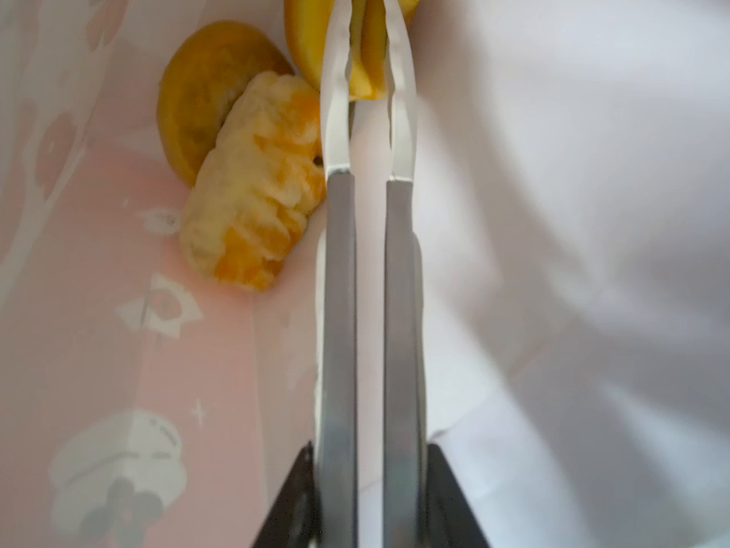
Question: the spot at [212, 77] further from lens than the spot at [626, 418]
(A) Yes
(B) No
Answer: A

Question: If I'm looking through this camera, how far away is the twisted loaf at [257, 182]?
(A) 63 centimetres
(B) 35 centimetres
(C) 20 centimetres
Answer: C

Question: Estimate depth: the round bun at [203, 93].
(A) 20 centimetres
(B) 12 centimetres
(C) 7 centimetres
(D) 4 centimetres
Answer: A

